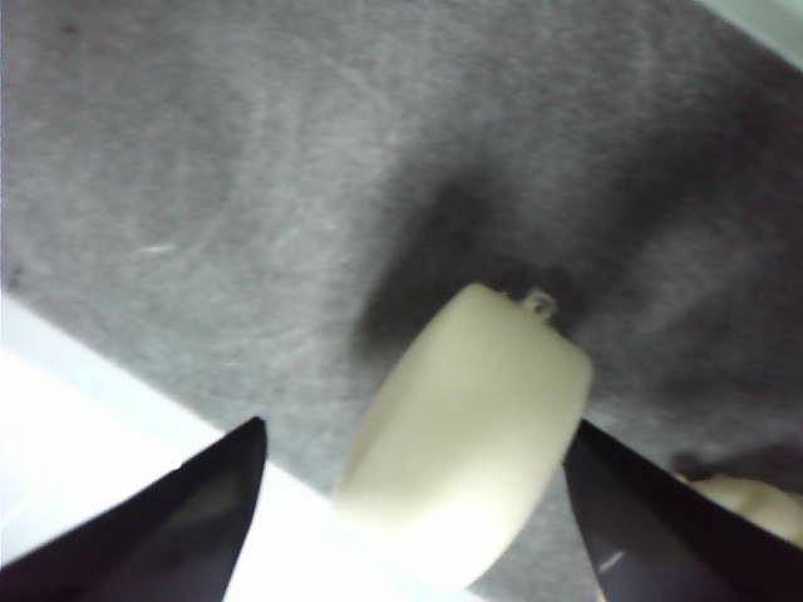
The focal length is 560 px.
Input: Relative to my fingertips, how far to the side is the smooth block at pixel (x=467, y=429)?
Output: Right: 0.9 cm.
